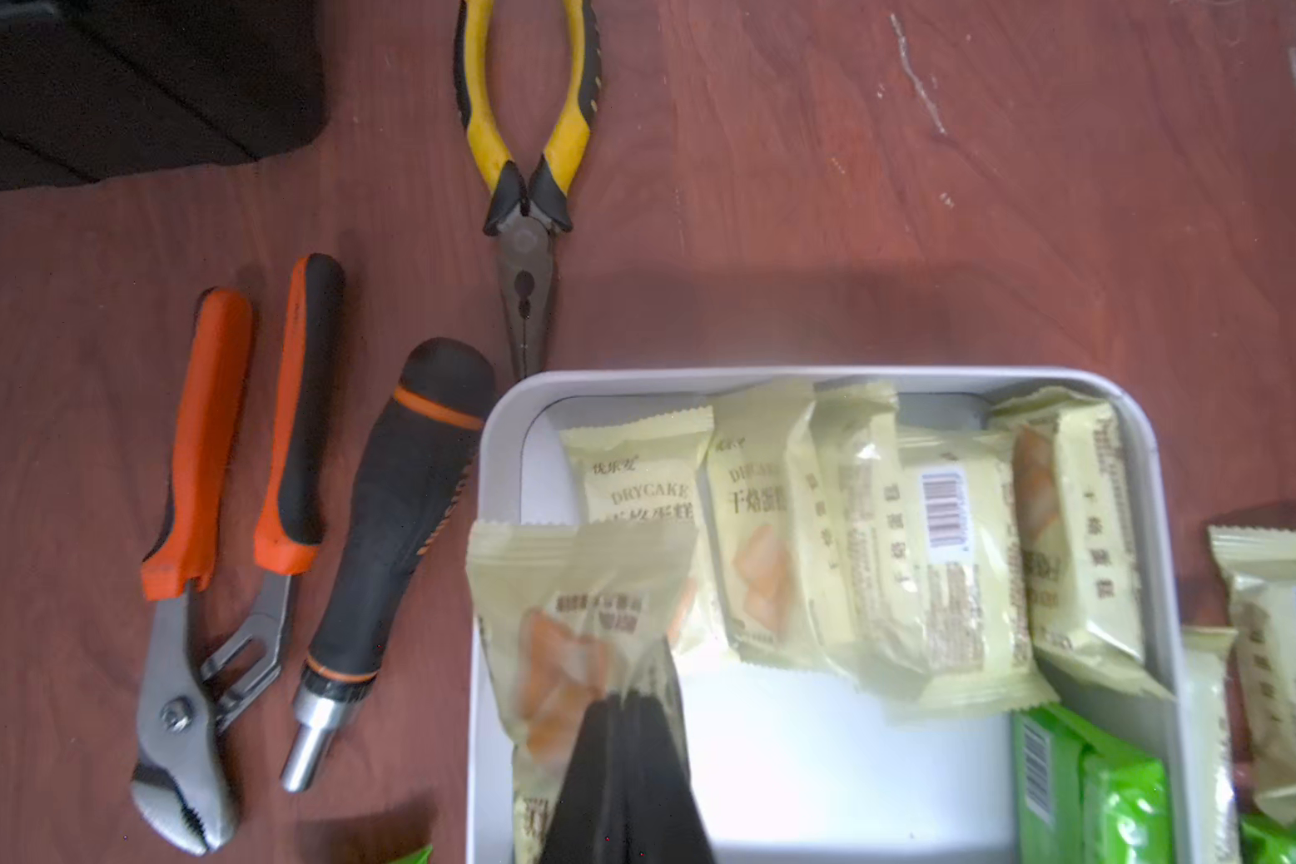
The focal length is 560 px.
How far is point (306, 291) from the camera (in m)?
0.205
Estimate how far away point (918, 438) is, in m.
0.178
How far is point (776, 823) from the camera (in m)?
0.195
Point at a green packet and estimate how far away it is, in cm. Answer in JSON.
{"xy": [1091, 788], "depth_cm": 15.4}
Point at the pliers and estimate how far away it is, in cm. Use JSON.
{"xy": [525, 223], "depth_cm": 21.5}
